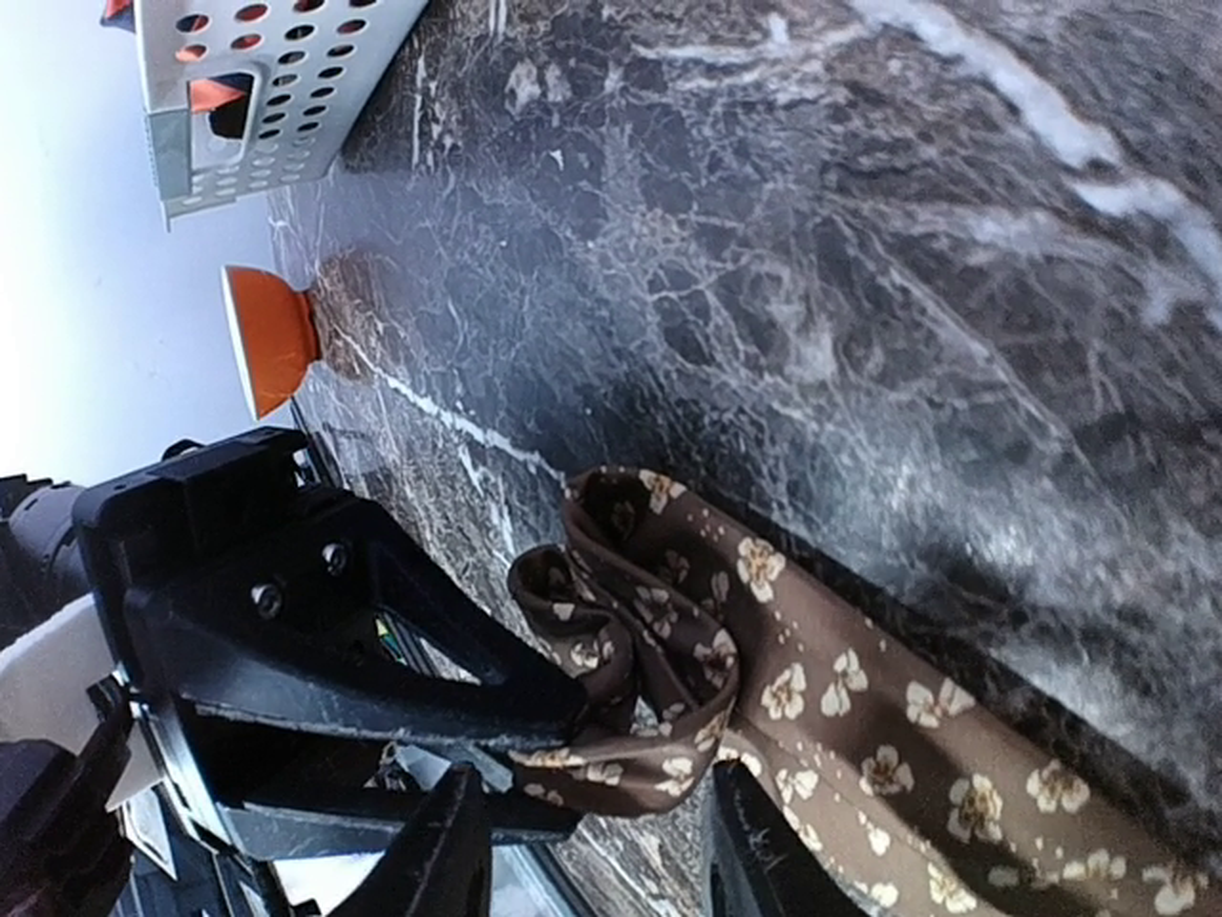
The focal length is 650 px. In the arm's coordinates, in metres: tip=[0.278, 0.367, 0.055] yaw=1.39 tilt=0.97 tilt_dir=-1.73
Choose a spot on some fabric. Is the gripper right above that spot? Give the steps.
Fabric: at (673, 610)
Spot straight below the gripper: (700, 730)
Gap right in the picture ≈ -0.021 m
Gap up in the picture ≈ 0.008 m
Picture right, in the arm's axes = (cos(yaw), sin(yaw)) = (cos(1.39), sin(1.39)) = (0.180, 0.984)
Picture up, in the arm's axes = (-sin(yaw), cos(yaw)) = (-0.984, 0.180)
Move = gap right × picture right + gap up × picture up = -0.021 × (0.180, 0.984) + 0.008 × (-0.984, 0.180) = (-0.012, -0.019) m
Target = tip + move = (0.278, 0.367) + (-0.012, -0.019) = (0.266, 0.348) m
Distance to move = √((-0.012)² + (-0.019)²) = 0.022 m
Lined up (within 0.02 m)? 0.022 ≥ 0.02, so no
